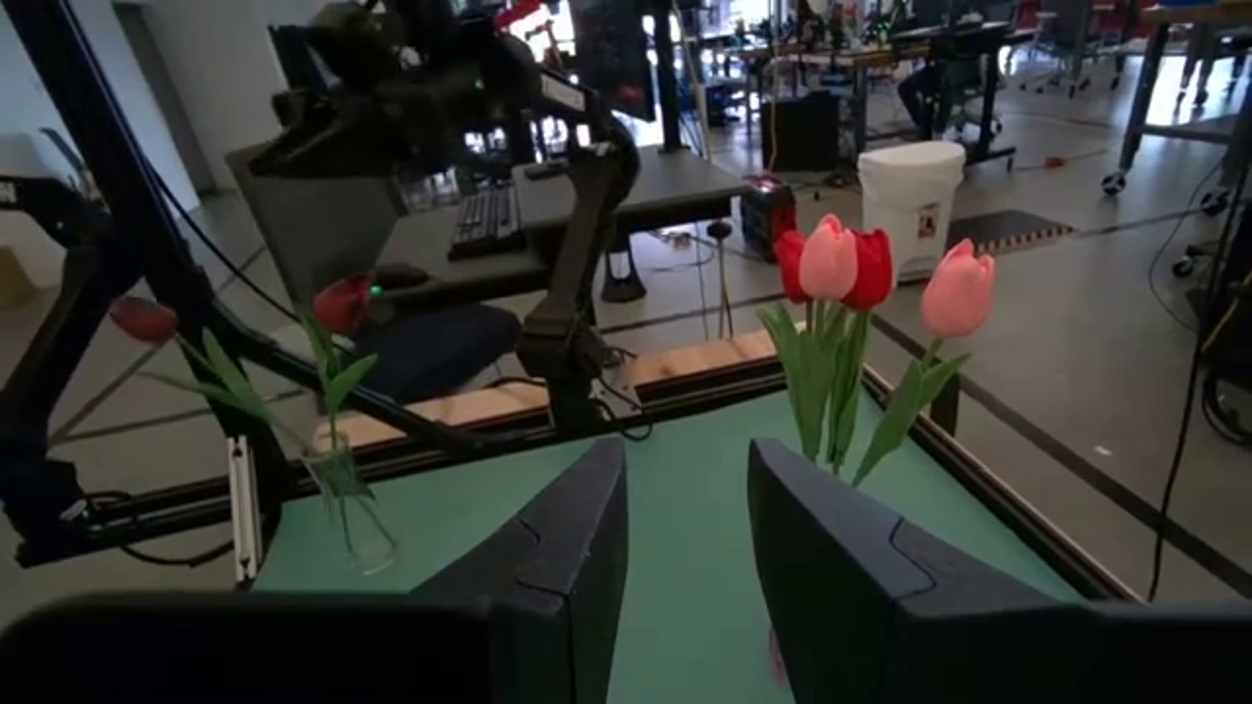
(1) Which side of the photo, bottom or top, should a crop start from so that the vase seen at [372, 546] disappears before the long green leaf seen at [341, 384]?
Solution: bottom
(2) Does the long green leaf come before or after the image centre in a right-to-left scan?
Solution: after
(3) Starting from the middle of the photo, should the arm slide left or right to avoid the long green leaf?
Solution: right
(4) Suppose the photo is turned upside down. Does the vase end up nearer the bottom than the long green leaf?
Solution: no
